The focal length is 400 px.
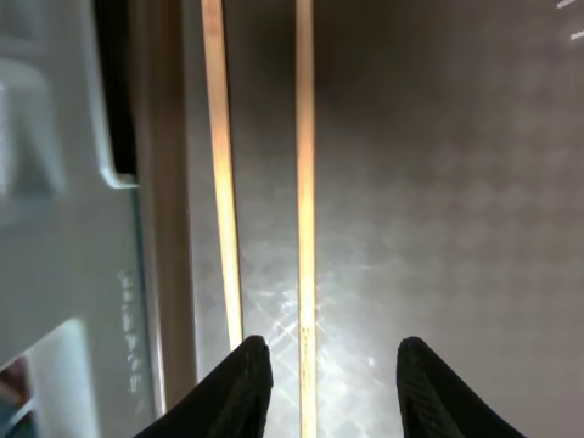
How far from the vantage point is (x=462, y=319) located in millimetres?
186

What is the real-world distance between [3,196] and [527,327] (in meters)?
0.217

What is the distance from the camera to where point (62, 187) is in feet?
0.409

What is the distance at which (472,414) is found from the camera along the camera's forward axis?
2.26 inches

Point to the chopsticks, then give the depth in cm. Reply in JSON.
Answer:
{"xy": [303, 183], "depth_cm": 17.2}

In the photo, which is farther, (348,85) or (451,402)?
(348,85)

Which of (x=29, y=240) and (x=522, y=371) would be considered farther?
(x=522, y=371)

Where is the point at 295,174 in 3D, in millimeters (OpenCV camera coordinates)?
(2, -19, 172)

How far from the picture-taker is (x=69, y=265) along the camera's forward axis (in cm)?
12.6

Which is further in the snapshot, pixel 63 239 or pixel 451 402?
pixel 63 239

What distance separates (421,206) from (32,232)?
0.143m

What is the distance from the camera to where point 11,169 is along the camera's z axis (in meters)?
0.113

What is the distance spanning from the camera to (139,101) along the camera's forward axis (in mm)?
160

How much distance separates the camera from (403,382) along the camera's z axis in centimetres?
8.5

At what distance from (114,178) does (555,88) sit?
18.4cm

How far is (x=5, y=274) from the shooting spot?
0.103 m

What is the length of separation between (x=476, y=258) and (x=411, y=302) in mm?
37

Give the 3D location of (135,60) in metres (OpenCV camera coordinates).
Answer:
(-0.060, -0.061, 0.158)
